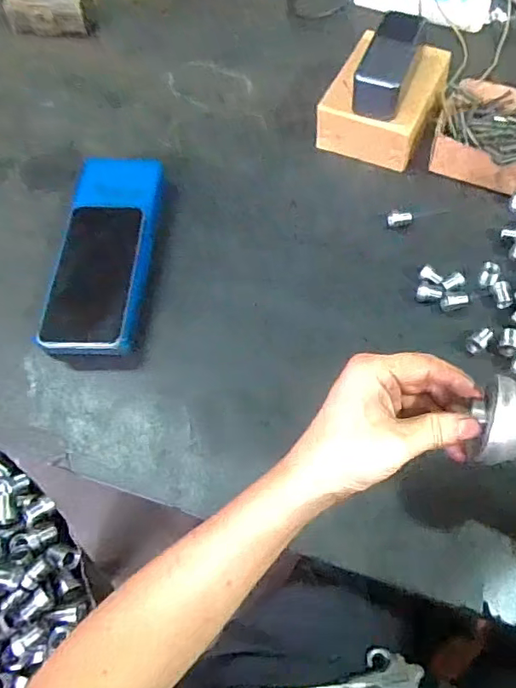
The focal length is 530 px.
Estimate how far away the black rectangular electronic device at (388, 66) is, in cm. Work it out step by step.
Endpoints: (404, 13), (367, 117)
True size ≈ 12.8 cm
Size in pixels = √((404 - 367)² + (117 - 13)²) = 110 px
Depth = focal length × true size / size in pixels = 530 × 12.8 / 110 = 61.7 cm
